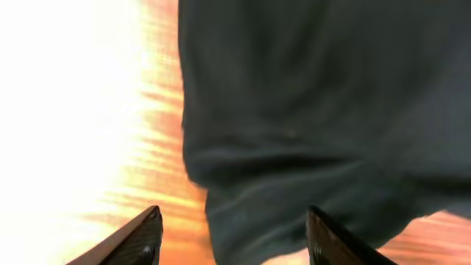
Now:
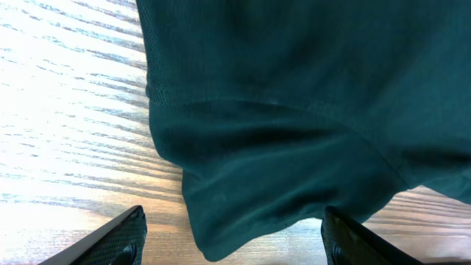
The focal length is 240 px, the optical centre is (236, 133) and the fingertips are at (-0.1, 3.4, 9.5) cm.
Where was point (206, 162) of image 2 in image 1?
[230, 185]
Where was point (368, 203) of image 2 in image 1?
[384, 229]
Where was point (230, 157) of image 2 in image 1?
[252, 182]
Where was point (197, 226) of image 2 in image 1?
[218, 246]
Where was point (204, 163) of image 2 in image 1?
[229, 186]
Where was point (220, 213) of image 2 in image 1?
[239, 232]
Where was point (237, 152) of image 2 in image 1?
[258, 177]
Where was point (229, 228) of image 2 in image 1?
[248, 247]
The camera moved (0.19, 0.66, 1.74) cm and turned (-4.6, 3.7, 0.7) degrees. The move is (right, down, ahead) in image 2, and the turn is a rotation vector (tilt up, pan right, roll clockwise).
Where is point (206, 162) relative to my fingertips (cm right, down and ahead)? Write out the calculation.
Same point in image 1: (230, 185)
Lens distortion: small
Corrected for the turn = (230, 185) rotated by (4.6, -3.7, -0.7) degrees = (215, 165)
Shift in x = 215 − 206 = 9 px, too small to triangulate
Depth by eye ≈ 14.0 cm
Right of the camera = (x − centre x) × depth ÷ focal length = (206 − 236) × 14.0 ÷ 240 = -1.8 cm
Down from the camera = (y − centre y) × depth ÷ focal length = (162 − 133) × 14.0 ÷ 240 = 1.7 cm
Offset = (right, down, depth) − fingertips = (-1.8, 1.7, 14.0) − (-0.1, 3.4, 9.5) = (-1.7, -1.7, 4.5) cm
Is that point where the fingertips would close? no
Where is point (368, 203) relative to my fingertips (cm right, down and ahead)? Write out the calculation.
Same point in image 1: (384, 229)
Lens distortion: small
Corrected for the turn = (384, 229) rotated by (4.6, -3.7, -0.7) degrees = (361, 203)
Shift in x = 361 − 368 = -7 px, too small to triangulate
Depth by eye ≈ 20.9 cm
Right of the camera ≈ 11.7 cm
Down from the camera ≈ 6.2 cm
Offset = (right, down, depth) − fingertips = (11.7, 6.2, 20.9) − (-0.1, 3.4, 9.5) = (11.8, 2.8, 11.4) cm
Is that point where the fingertips would close? no
